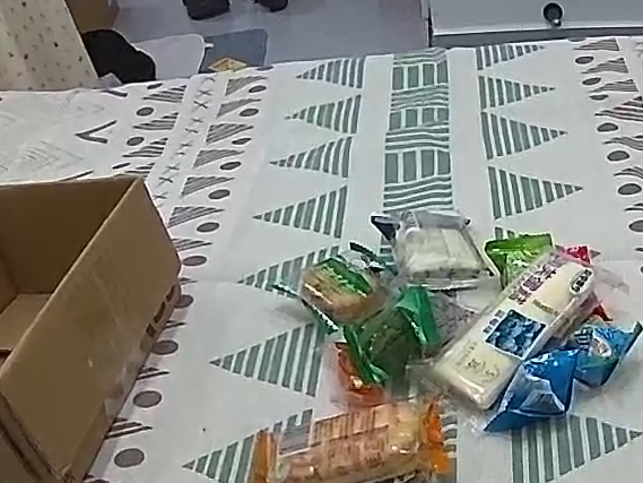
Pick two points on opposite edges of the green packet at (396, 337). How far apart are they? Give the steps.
Actual span ≈ 5.4 cm
Endpoints: (353, 367), (433, 313)
Span in the image = √((433 − 353)² + (367 − 313)²) = 97 px
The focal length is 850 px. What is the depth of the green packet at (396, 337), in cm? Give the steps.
Distance from the camera = focal length × actual span ÷ span in the image = 850 × 5.4 ÷ 97 = 47.3 cm
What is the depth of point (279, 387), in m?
0.508
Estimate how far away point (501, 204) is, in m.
0.619
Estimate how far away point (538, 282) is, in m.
0.491
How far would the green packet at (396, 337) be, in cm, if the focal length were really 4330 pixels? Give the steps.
Distance from the camera = focal length × actual span ÷ span in the image = 4330 × 5.4 ÷ 97 = 241.1 cm
